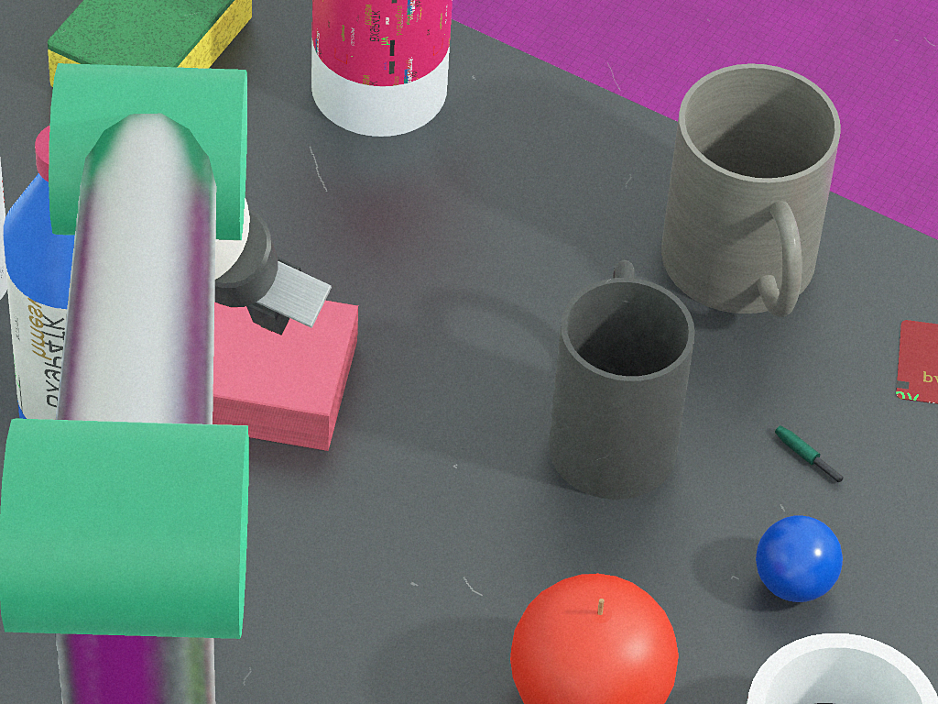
the depth at the plug at column 805, row 451? roughly 1.77 metres
Say how far the box at column 283, row 374 is from the mug at column 746, row 218. roughly 0.25 metres
What is the distance between the camera and the ball at column 799, row 558? roughly 1.69 metres
